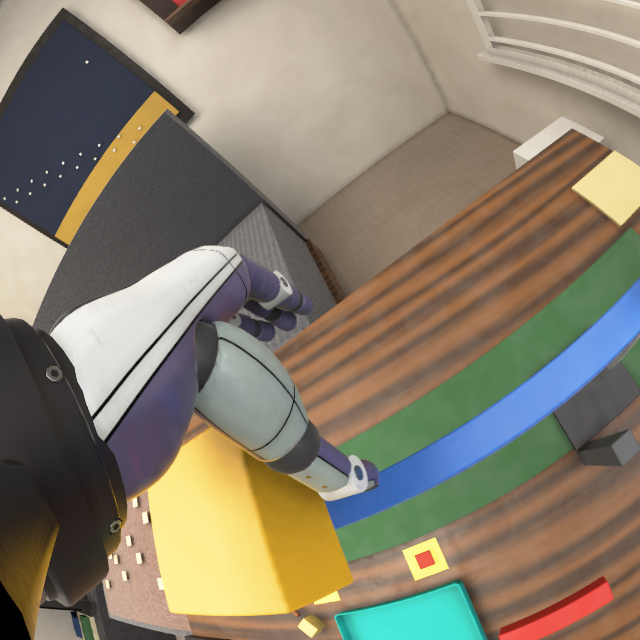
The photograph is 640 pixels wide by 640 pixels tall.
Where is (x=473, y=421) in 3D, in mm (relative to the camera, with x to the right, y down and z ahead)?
(88, 58, 160)

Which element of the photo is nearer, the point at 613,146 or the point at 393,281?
the point at 393,281

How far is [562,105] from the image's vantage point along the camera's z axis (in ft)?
2.835

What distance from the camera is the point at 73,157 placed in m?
1.273

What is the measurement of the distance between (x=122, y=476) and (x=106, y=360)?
0.023 m

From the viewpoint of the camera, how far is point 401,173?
6.100ft

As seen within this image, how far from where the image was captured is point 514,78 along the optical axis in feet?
3.301

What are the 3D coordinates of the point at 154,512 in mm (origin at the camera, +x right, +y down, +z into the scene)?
(-93, 109, 137)

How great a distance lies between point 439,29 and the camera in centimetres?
112.9

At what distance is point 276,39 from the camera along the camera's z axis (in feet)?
4.128

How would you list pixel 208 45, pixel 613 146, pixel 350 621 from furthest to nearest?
pixel 208 45, pixel 613 146, pixel 350 621

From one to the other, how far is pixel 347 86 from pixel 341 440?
1.989 metres

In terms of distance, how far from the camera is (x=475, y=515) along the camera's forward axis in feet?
1.151

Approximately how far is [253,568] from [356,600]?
47.3cm

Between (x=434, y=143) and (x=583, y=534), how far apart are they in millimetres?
2197

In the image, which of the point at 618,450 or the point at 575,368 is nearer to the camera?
the point at 575,368

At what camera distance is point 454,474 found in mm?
154

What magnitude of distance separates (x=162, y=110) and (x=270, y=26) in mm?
771

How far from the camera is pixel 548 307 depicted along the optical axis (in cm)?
39.9

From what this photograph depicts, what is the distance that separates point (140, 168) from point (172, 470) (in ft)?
5.001

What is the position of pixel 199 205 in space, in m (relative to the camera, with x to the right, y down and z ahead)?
(-0.615, -0.584, 1.450)

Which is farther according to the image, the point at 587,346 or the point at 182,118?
the point at 182,118

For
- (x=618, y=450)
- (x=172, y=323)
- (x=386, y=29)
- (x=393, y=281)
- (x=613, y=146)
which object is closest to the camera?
(x=172, y=323)
